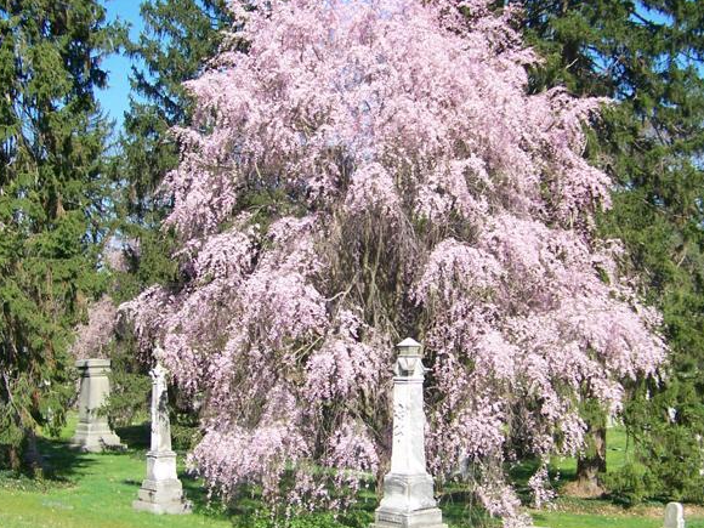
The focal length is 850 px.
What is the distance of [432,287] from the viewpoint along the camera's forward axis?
12.6 m

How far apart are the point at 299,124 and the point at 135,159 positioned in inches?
443

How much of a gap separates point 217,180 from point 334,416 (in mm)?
4734

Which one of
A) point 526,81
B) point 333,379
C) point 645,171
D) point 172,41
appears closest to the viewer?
point 333,379

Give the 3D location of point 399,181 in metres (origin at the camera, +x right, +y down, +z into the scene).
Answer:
(0.76, -1.31, 13.44)

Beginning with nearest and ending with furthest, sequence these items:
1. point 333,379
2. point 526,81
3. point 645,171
point 333,379, point 526,81, point 645,171

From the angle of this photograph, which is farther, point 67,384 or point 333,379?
point 67,384

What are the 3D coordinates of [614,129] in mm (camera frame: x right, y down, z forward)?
(5506, -2824, 17767)

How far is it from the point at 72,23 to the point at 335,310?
10.5 meters

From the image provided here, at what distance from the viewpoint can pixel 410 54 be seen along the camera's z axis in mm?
13730

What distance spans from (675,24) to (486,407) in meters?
10.4

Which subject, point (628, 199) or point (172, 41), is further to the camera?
point (172, 41)

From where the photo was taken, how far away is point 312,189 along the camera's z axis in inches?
566

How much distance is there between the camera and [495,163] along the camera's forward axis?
45.8 ft

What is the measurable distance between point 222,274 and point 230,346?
151 cm

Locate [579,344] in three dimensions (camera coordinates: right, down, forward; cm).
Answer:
(362, 128, 1353)

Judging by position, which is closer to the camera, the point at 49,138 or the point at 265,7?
the point at 265,7

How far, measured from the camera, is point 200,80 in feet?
50.6

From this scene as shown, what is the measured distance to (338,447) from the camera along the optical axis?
42.0 ft

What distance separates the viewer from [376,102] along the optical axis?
1372 cm

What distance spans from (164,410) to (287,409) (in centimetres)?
344

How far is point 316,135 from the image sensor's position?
542 inches

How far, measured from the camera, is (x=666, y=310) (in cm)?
1687
